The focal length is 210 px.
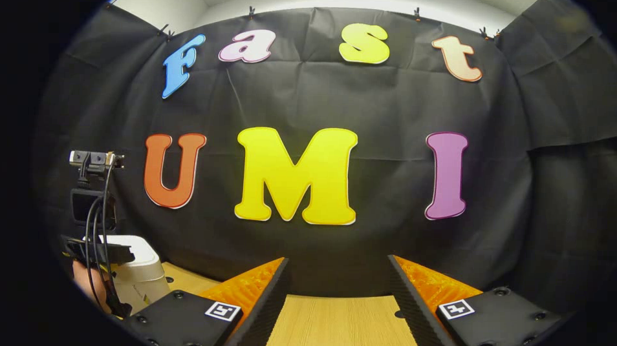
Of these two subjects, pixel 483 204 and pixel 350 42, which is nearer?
pixel 483 204

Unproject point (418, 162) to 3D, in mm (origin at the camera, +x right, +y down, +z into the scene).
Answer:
(325, -35, 558)

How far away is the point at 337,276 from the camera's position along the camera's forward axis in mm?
598

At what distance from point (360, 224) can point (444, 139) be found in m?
0.407

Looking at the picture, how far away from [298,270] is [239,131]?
539 mm

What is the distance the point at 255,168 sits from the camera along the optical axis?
0.617 metres

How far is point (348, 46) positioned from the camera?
0.636 meters

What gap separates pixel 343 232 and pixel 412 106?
505 mm

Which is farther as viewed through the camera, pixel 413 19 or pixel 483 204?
pixel 413 19

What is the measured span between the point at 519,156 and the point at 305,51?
3.166 ft

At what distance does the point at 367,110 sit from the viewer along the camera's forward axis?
59.4 cm

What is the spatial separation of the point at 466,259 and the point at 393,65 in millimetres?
863

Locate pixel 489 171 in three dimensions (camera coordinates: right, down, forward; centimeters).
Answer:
(62.4, -0.1, 52.4)

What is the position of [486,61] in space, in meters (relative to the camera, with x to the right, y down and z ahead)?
(0.796, -0.602, 0.556)

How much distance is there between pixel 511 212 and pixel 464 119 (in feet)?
1.498

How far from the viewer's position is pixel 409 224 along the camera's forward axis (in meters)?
0.559

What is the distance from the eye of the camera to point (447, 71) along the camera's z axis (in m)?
0.580

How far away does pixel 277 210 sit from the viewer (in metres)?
0.600

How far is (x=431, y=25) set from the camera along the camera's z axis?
2.029 feet

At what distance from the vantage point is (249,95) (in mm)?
649
